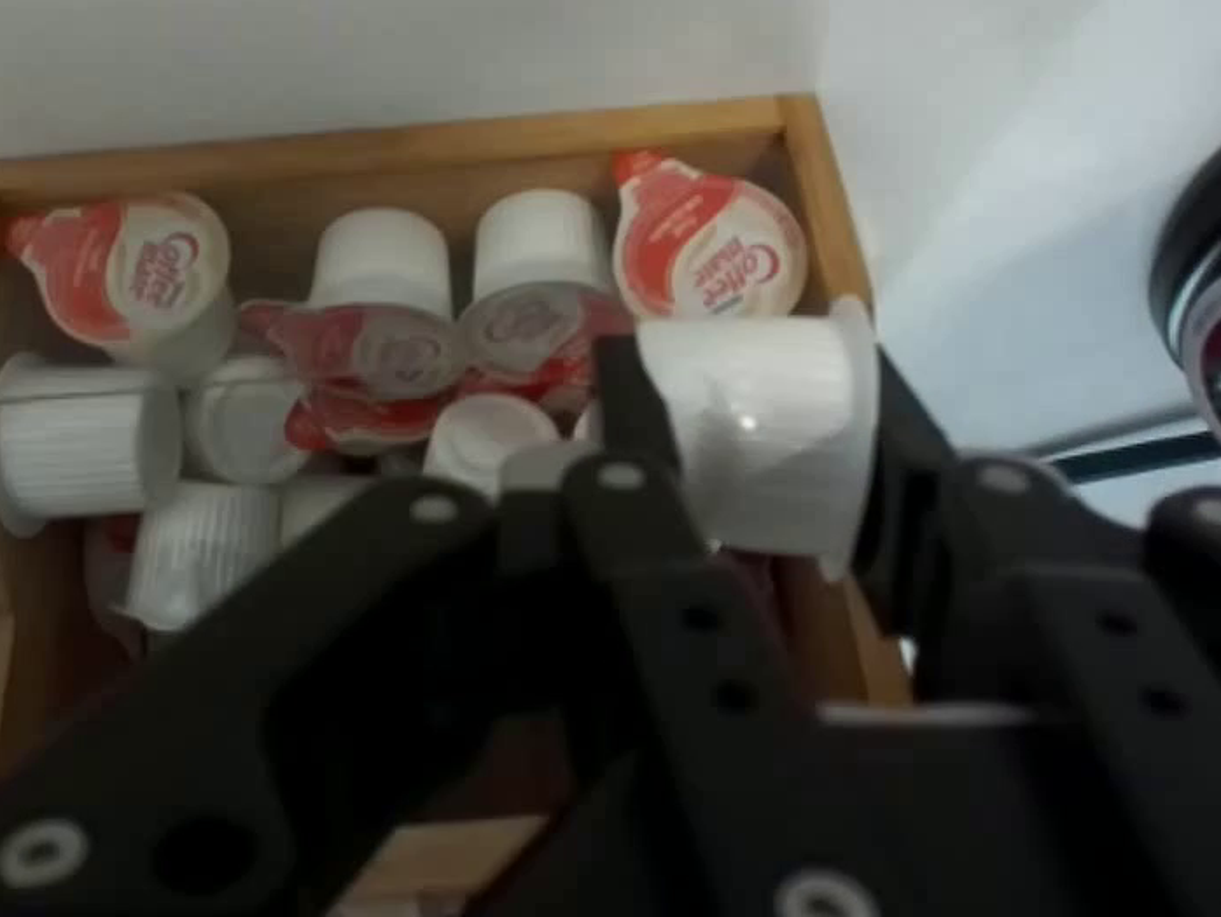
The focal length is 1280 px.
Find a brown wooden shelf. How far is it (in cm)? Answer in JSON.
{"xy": [389, 153], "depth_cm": 24.8}
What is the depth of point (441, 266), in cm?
25.5
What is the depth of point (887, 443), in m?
0.15
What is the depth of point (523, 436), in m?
0.26
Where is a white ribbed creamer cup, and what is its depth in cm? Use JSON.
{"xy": [775, 436], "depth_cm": 15.4}
